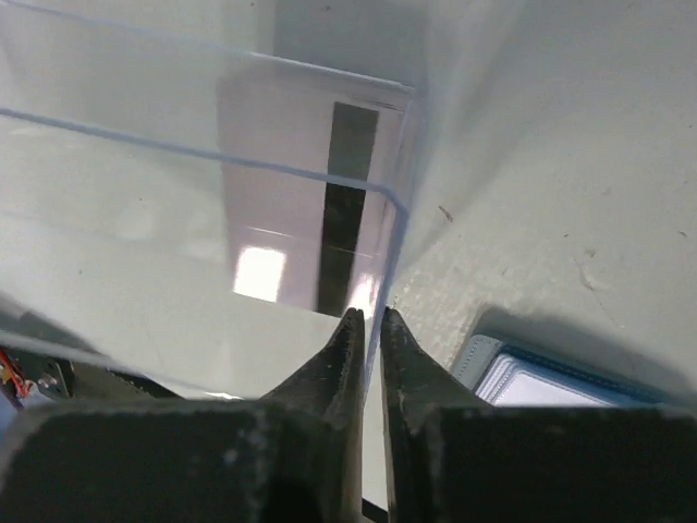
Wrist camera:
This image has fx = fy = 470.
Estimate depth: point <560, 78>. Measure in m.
0.124 metres

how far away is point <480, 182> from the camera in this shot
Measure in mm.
151 millimetres

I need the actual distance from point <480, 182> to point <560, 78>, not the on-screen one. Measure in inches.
1.5 inches

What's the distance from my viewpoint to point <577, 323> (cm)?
16.7 centimetres

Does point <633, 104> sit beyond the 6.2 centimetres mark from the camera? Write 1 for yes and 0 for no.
1

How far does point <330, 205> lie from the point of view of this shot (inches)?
7.2 inches

